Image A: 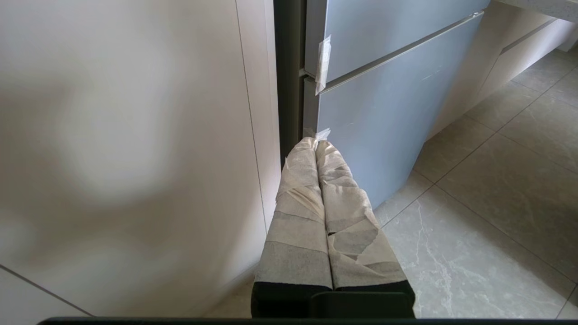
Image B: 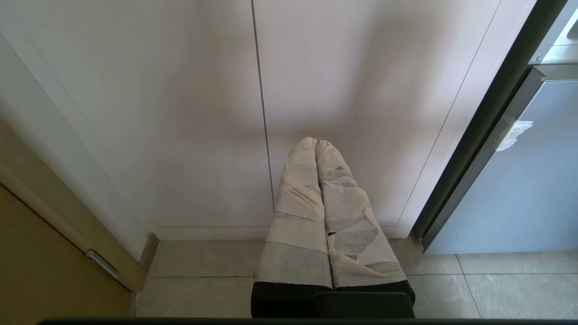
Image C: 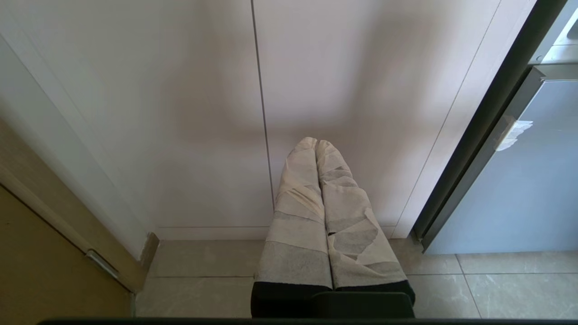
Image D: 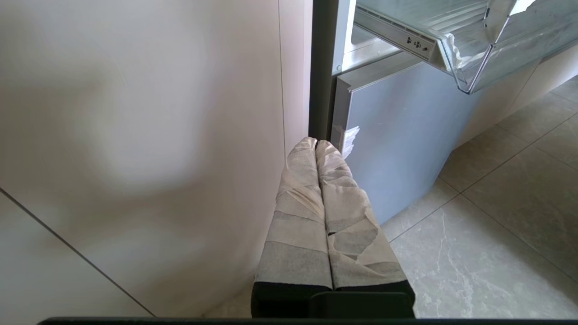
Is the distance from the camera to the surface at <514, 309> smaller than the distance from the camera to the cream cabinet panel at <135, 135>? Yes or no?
no
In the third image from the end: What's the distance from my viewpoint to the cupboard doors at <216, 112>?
71.3 centimetres
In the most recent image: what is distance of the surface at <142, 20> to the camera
36.9 centimetres
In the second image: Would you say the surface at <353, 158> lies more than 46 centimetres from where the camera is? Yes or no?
yes
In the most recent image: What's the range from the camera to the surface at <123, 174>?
49.7 centimetres
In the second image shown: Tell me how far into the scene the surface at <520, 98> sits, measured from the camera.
62.6 centimetres
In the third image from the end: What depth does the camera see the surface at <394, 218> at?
106.6 centimetres
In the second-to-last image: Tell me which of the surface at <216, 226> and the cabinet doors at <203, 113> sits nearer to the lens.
the cabinet doors at <203, 113>
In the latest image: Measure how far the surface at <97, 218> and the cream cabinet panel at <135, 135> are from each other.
18.2 centimetres
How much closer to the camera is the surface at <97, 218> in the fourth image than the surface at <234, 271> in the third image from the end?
56.3 centimetres
